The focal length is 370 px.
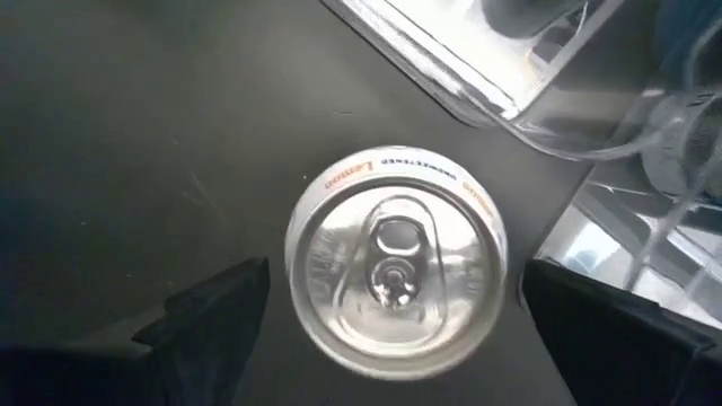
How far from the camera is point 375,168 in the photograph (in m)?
0.090

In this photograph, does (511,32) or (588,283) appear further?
(511,32)

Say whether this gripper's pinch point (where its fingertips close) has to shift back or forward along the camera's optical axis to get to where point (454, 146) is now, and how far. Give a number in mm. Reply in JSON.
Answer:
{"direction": "forward", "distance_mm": 96}

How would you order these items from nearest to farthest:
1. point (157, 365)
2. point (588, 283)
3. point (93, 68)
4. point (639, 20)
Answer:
point (157, 365) → point (588, 283) → point (639, 20) → point (93, 68)

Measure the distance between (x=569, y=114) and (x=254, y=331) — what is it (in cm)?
19.2

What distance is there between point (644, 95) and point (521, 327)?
0.146 m

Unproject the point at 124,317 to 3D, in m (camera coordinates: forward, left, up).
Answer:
(0.238, 0.155, -0.074)

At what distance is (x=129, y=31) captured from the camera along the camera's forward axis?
0.207m

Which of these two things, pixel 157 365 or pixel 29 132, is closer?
pixel 157 365

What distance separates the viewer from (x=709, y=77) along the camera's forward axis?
0.618ft

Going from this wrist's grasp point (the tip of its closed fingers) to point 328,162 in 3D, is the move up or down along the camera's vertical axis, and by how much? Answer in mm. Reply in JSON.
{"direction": "up", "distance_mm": 43}

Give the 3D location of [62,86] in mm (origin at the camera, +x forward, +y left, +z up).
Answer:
(215, 177, 70)

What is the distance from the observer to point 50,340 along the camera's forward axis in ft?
0.802

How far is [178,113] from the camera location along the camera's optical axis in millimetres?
213

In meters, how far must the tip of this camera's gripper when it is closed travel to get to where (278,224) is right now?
0.126

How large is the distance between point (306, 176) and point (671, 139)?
18.5 cm

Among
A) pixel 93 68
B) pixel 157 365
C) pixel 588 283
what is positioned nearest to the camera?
pixel 157 365

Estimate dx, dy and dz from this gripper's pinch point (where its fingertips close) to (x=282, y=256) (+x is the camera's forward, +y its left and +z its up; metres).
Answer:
(0.114, 0.058, -0.013)

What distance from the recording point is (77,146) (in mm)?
220

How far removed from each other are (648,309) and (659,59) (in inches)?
7.14

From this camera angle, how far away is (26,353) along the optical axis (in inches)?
1.48

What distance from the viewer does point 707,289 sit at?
0.207 metres

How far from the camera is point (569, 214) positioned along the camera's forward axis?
206mm

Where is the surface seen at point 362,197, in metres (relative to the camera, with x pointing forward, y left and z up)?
(0.091, -0.001, 0.002)

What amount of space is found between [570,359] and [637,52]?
0.598 feet

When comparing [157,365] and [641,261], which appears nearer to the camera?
[157,365]

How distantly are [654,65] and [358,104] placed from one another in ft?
0.516
